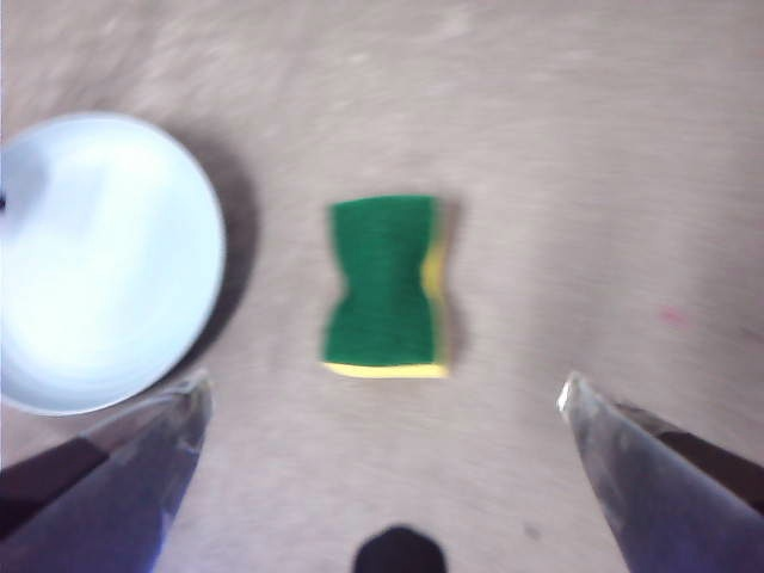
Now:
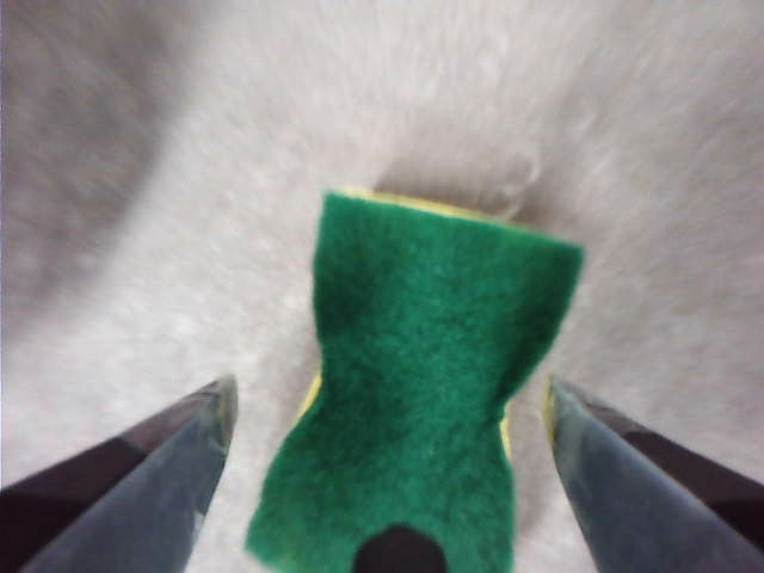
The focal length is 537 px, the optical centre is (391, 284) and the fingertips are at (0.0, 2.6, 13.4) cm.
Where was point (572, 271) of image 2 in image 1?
[430, 207]
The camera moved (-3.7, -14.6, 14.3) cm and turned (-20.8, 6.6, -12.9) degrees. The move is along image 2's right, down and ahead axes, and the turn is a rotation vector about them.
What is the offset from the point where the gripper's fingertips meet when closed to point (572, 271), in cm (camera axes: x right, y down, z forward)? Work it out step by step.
Match in image 1: (430, 207)
Lens distortion: small
With the camera's turn undone = (430, 207) rotated by (20.8, -6.6, 12.9) degrees = (411, -5)
Shift in y = -5 - 271 = -276 px
Pixels from centre = -5 - 284 = -289 px
Depth = (focal length · move down - pixels from centre · move ahead) / shift = (537 · (-14.6) - (-289) · 14.3) / (-276) = (-7840.2 - (-4132.7)) / (-276) = -3707.5 / (-276) = 13.4 cm
Right of the camera = (x - centre x) · depth / focal length = (572 - 391) · 13.4 / 537 = 4.5 cm
Down from the camera = (y - centre y) · depth / focal length = (271 - 284) · 13.4 / 537 = -0.3 cm
Offset = (right, down, depth) - fingertips = (4.5, -0.3, 13.4) - (0.0, 2.6, 13.4) = (4.5, -2.9, 0.0) cm
Between the fingers? no
